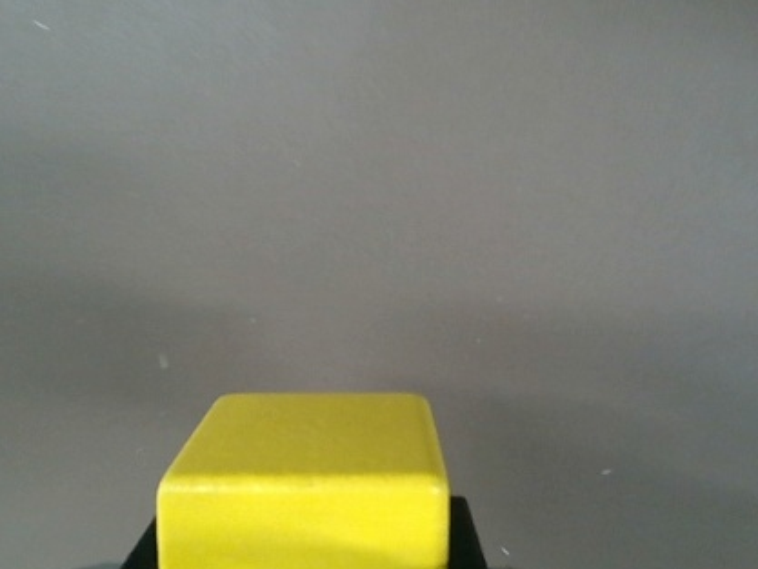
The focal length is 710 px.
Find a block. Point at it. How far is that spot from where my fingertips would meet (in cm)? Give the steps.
Where the fingertips would meet: at (321, 535), depth: about 16.4 cm
Block: at (304, 502), depth: about 11.7 cm
Ahead = object depth - fingertip depth = 11.7 - 16.4 = -4.7 cm
Right of the fingertips: about 0.0 cm
Down from the fingertips: about -2.2 cm
Straight-line distance = sqrt(ahead^2 + right^2 + down^2) = sqrt((-4.7)^2 + 0.0^2 + (-2.2)^2) = 5.2 cm
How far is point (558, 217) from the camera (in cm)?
27.6
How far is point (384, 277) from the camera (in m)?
0.286
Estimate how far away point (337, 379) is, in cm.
29.5
